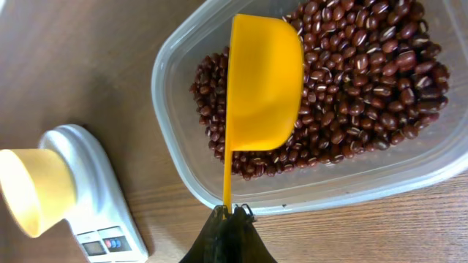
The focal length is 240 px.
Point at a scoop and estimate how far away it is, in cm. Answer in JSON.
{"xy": [265, 72], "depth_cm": 9.8}
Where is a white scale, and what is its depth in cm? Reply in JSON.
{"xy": [110, 240], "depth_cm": 33.7}
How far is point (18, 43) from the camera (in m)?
0.42
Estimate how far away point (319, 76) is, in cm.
13.5
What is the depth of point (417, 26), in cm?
10.5
